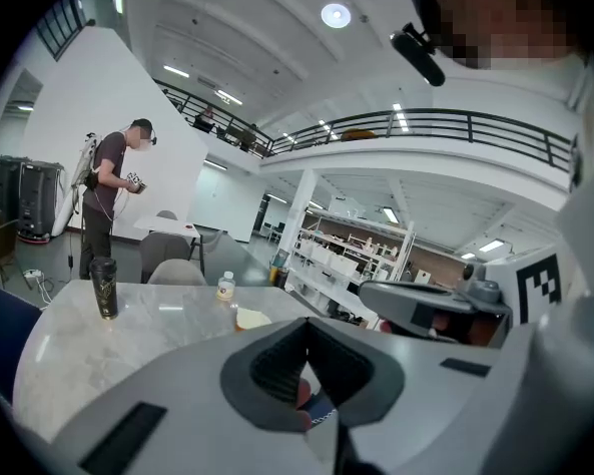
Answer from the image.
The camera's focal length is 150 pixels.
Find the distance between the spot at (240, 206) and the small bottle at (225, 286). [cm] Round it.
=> Looks like 547 cm.
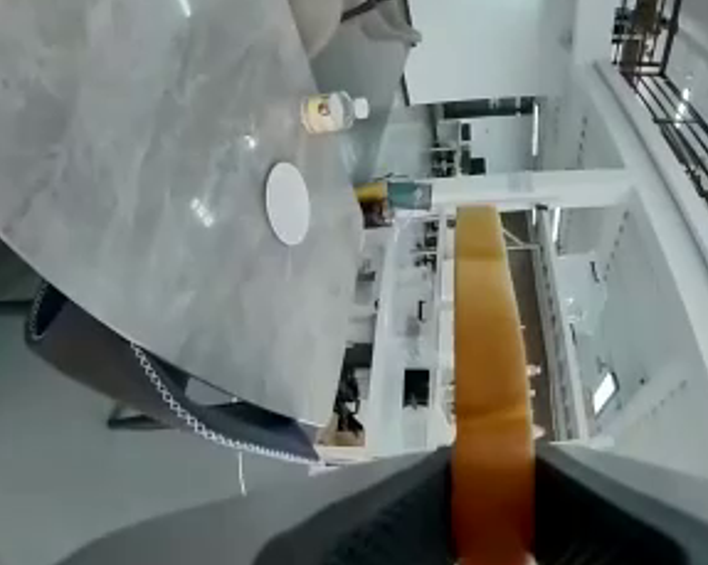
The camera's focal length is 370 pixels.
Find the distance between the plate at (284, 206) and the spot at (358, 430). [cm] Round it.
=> Looks like 201 cm.
